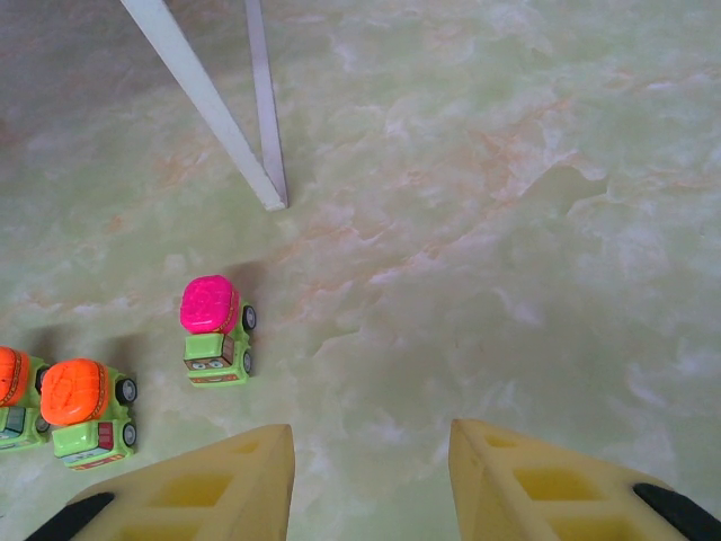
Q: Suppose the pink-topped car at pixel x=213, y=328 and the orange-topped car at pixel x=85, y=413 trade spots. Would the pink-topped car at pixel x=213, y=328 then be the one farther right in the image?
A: no
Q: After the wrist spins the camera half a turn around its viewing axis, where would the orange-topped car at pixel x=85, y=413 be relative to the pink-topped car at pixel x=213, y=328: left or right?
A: right
